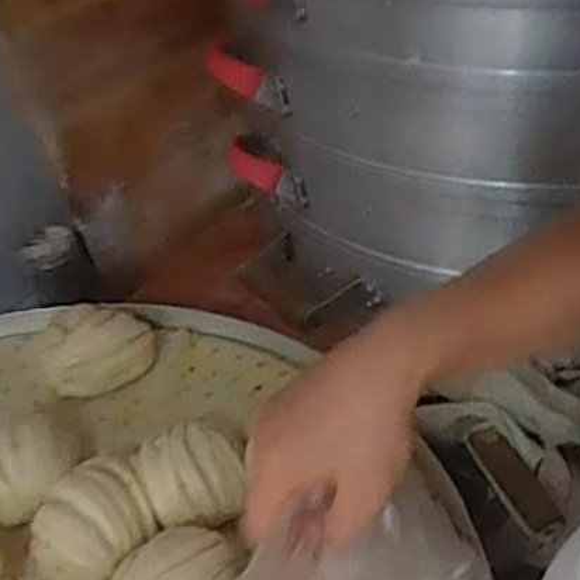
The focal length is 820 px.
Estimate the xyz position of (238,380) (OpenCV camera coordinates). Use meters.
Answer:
(-0.048, 0.085, 0.777)

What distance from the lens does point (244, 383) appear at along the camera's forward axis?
2.537 feet

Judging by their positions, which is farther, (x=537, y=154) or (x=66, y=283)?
(x=66, y=283)

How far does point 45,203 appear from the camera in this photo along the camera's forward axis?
926 mm

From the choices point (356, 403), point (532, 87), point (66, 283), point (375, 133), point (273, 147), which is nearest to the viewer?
point (356, 403)

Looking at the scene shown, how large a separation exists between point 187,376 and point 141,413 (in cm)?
5.6

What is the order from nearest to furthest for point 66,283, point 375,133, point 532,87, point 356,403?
point 356,403 < point 532,87 < point 375,133 < point 66,283

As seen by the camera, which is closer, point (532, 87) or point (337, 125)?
point (532, 87)

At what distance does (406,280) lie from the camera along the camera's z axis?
0.814m

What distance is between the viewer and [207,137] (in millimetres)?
1066

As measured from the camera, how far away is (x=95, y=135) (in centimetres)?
95.3

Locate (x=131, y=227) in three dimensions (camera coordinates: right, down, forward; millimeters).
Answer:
(-186, -74, 974)

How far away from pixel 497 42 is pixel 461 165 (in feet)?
0.396

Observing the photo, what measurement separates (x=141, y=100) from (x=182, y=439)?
47.2 cm

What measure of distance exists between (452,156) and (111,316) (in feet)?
1.153

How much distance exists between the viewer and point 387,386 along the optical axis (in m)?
0.393

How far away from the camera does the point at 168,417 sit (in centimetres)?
76.5

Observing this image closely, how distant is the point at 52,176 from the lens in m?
0.932

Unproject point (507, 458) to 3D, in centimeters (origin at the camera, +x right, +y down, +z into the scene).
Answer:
(17.1, 13.2, 64.9)

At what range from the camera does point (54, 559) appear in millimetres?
610

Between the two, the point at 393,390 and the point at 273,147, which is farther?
the point at 273,147

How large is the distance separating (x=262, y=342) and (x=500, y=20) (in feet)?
1.186

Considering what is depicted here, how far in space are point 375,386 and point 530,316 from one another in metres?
0.090
